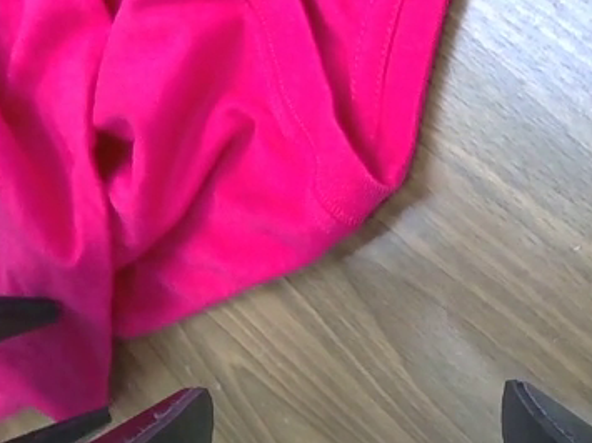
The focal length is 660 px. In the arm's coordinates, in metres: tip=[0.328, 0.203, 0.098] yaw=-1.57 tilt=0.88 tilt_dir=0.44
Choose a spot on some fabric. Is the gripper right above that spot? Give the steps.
Fabric: at (120, 114)
Going straight down, the gripper lands at: (463, 354)
Error right in the picture ≈ -0.108 m
Error up in the picture ≈ 0.081 m
Picture right, in the arm's axes = (cos(yaw), sin(yaw)) = (cos(-1.57), sin(-1.57)) = (0.001, -1.000)
Picture up, in the arm's axes = (-sin(yaw), cos(yaw)) = (1.000, 0.001)
Move = error right * picture right + error up * picture up = -0.108 * (0.001, -1.000) + 0.081 * (1.000, 0.001) = (0.081, 0.108) m
Goal = tip + move = (0.328, 0.203) + (0.081, 0.108) = (0.409, 0.311) m
Length of the move = sqrt(0.081^2 + 0.108^2) = 0.135 m
Lined up (within 0.02 m)? 0.135 >= 0.02, so no
